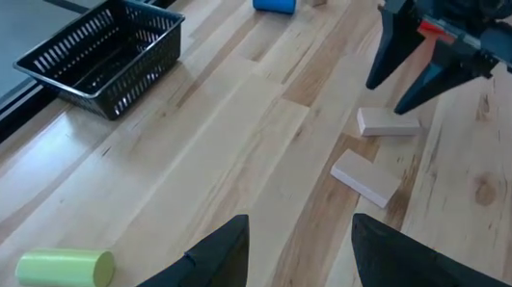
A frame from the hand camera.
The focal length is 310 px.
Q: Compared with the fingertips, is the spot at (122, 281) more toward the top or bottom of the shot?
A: The spot at (122, 281) is closer to the bottom edge than the fingertips.
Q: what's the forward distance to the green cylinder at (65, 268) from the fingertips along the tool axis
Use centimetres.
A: About 10.1 centimetres, forward only.
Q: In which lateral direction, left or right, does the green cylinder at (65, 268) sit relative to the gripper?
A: It's left for the green cylinder at (65, 268).
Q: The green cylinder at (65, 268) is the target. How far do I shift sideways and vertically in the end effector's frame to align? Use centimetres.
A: The gripper should go 17.2 centimetres to the left and 9.2 centimetres down.
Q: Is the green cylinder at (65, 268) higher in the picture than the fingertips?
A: No.
